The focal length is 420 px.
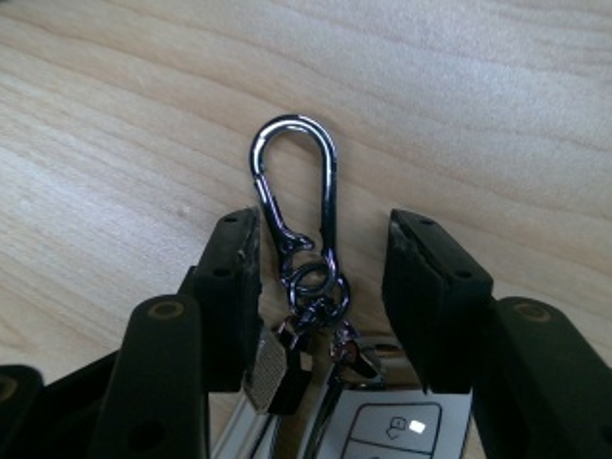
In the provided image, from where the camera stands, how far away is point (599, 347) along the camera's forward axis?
0.375ft

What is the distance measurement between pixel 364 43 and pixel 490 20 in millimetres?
30

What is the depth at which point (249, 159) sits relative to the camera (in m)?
0.10

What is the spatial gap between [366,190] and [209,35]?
0.05m

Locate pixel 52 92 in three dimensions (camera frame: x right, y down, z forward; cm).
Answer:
(-6.4, -3.5, 10.2)

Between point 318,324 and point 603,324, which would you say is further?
point 603,324

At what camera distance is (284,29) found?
0.328ft

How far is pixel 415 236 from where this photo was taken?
8.1 cm

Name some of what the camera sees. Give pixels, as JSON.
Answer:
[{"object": "key ring", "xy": [297, 201]}]

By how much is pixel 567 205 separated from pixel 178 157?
0.327 ft

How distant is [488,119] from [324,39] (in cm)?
4.5

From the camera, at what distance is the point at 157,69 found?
10.1cm

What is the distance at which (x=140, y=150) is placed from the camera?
0.10 meters

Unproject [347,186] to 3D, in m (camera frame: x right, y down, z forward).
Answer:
(0.010, -0.011, 0.106)

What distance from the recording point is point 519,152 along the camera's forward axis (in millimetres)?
105

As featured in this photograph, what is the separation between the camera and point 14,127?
103mm
